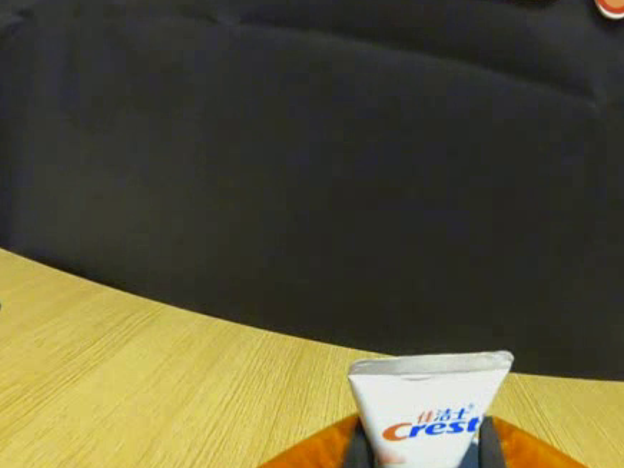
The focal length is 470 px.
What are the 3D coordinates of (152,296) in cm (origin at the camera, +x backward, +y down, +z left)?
(-48.6, 7.7, 18.1)

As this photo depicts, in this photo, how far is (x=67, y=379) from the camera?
32.7 cm

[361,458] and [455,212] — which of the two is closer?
[361,458]

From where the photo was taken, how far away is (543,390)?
1.314 feet

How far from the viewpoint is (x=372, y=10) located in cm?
34.3

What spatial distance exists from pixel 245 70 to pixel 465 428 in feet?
1.193

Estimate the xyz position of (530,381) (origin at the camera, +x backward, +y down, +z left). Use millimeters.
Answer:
(-418, 180, -222)

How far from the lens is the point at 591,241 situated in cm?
36.8

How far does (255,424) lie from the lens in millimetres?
324

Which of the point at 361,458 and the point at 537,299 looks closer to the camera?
the point at 361,458

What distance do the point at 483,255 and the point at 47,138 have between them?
48.5cm

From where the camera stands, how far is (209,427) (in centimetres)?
31.1

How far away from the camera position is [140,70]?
403 millimetres

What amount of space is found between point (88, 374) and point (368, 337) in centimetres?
27.1

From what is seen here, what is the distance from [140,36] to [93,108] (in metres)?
0.095

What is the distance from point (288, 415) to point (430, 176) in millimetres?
255

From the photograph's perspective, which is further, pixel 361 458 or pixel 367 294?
pixel 367 294

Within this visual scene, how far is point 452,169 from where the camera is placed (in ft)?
1.224

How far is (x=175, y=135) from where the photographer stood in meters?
0.415

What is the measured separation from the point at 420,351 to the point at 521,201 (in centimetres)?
19.8

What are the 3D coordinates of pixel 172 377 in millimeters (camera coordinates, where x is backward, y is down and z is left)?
(-366, 136, 126)
